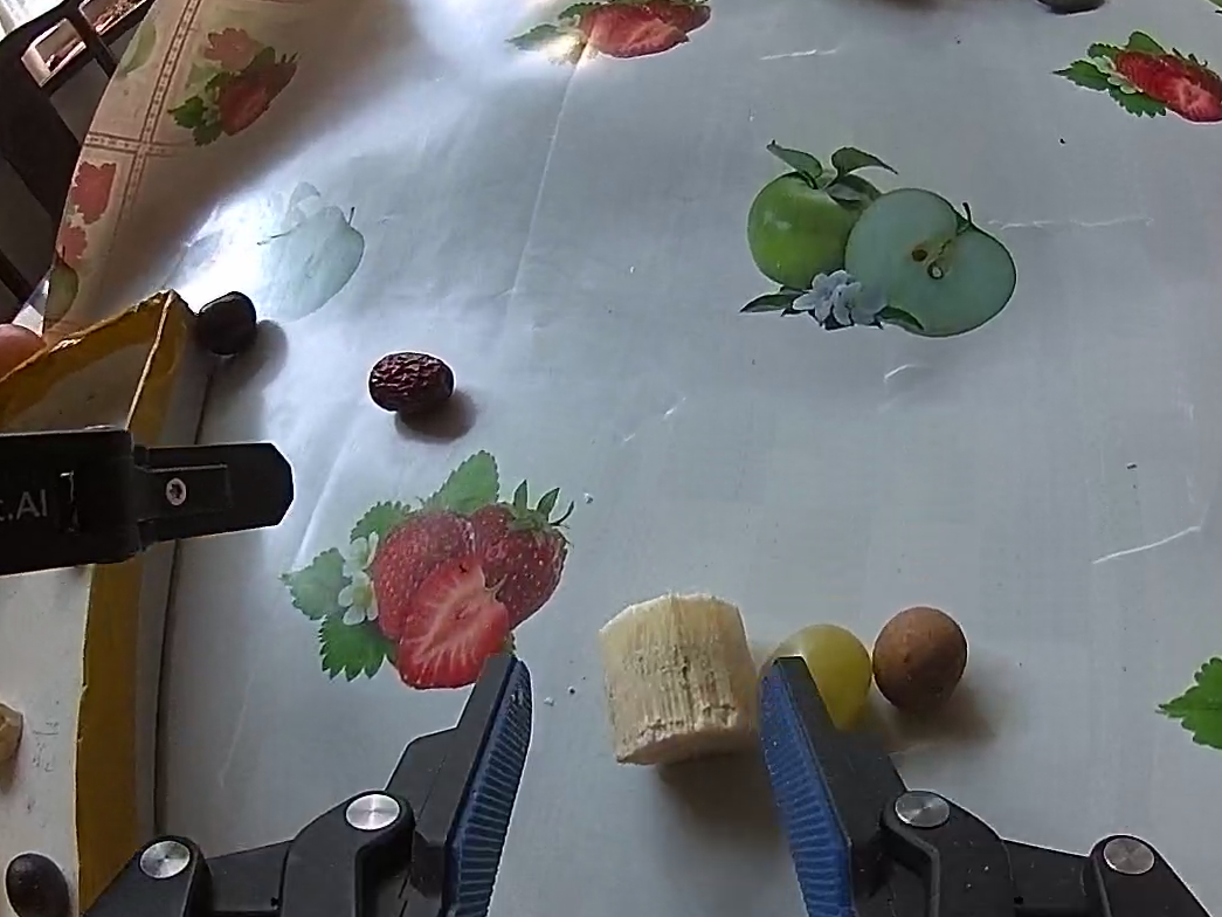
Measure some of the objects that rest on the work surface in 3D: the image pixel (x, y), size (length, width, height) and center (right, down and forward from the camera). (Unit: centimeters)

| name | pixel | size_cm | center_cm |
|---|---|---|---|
| brown round nut | [919, 655] | [2.0, 1.9, 1.9] | [6.7, 4.5, 14.3] |

